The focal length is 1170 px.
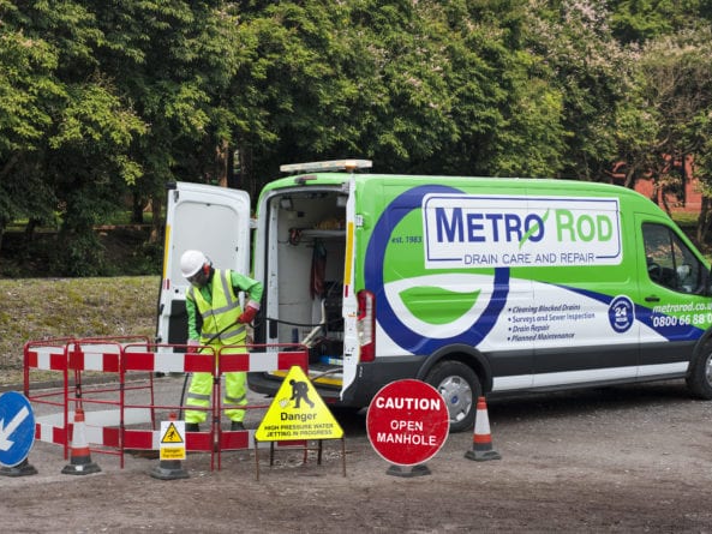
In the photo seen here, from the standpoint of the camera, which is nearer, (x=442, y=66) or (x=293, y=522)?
(x=293, y=522)

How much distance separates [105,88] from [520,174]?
14.8m

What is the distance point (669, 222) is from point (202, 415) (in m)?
5.86

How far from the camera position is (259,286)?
10.3 metres

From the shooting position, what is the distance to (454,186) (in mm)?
11104

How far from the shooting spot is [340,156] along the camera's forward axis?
32.3m

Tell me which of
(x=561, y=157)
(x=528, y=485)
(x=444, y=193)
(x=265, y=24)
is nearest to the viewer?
(x=528, y=485)

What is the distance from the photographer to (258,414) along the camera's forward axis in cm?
1233

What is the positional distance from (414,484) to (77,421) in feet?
8.69

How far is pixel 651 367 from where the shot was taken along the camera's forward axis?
12646mm

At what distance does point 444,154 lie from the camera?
34993mm

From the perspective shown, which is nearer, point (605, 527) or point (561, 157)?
point (605, 527)

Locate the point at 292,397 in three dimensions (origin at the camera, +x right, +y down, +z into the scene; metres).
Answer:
(-0.50, 1.03, 9.14)

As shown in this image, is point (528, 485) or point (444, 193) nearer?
point (528, 485)

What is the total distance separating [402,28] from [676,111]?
16454 mm

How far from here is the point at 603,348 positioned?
479 inches

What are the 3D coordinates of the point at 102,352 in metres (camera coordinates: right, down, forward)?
(-2.08, 0.70, 9.63)

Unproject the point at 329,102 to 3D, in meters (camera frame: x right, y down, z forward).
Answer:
(-0.66, -4.12, 29.19)

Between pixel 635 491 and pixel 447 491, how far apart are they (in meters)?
1.41

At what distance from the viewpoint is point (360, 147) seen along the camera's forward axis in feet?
105

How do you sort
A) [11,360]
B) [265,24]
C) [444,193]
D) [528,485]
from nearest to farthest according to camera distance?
[528,485] < [444,193] < [11,360] < [265,24]

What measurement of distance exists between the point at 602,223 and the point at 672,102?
3554cm

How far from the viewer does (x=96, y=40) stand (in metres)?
25.0
